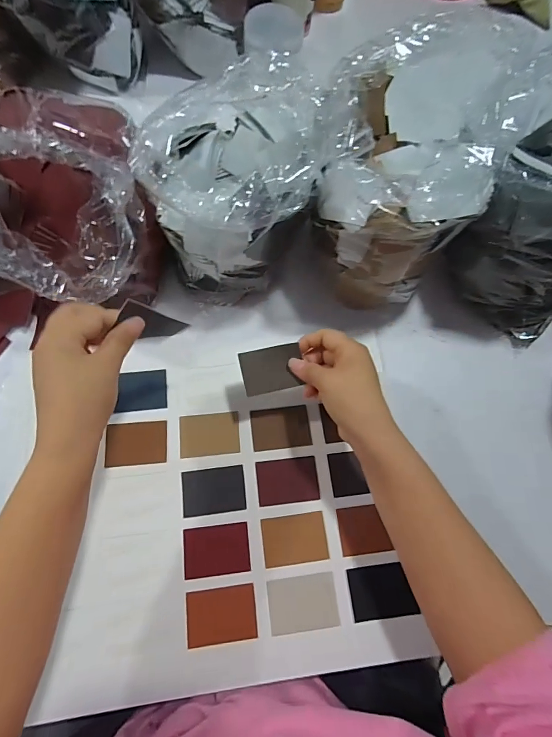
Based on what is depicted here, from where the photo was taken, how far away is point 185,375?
1.487ft

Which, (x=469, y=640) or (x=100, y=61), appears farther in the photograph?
(x=100, y=61)

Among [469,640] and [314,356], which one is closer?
[469,640]

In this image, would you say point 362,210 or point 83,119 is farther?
point 83,119

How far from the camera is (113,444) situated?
425mm

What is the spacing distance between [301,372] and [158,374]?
179mm

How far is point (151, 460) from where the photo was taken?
0.421 metres

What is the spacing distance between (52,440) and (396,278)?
37.5 centimetres

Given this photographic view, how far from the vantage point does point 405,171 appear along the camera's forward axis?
0.397 meters

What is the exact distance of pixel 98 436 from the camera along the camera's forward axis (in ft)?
0.961

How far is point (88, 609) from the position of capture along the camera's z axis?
36.3 cm

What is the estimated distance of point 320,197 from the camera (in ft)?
1.286

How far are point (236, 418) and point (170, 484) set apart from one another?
102 millimetres

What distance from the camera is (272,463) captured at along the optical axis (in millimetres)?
427

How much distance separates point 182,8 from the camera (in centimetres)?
54.5

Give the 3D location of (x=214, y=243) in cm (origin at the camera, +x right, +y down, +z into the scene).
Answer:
(-6.4, -13.1, 39.4)

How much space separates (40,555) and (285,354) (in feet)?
0.870

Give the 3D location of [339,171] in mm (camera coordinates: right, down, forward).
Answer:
(62, -192, 366)

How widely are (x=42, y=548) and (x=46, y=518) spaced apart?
20 millimetres

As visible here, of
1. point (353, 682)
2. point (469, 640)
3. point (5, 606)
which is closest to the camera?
point (5, 606)

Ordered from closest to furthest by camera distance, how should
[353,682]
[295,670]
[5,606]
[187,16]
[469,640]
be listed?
[5,606], [469,640], [295,670], [353,682], [187,16]

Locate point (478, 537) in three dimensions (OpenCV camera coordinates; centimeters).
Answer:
(17.1, 14.3, 31.7)

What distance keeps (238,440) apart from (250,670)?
0.218 meters
